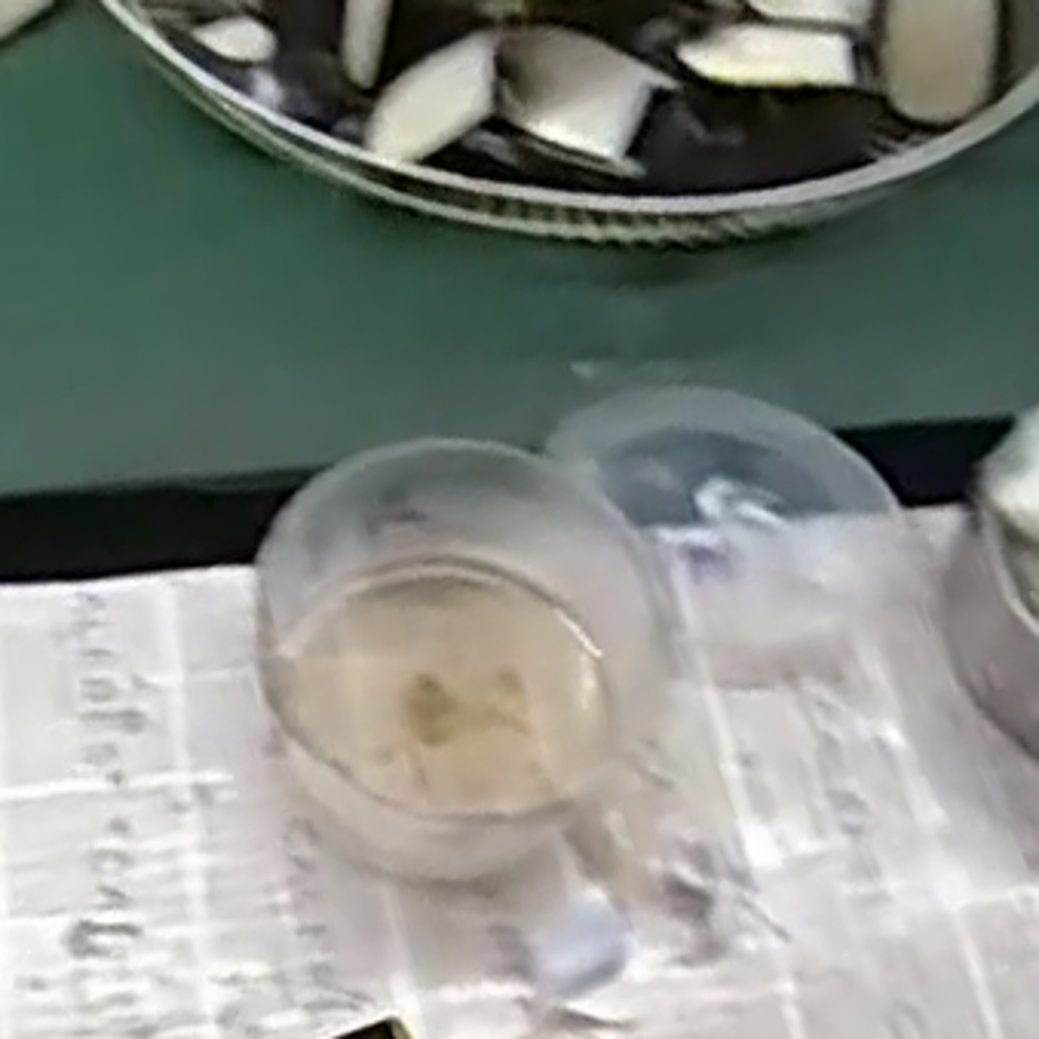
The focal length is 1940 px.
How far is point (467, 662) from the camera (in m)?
0.531
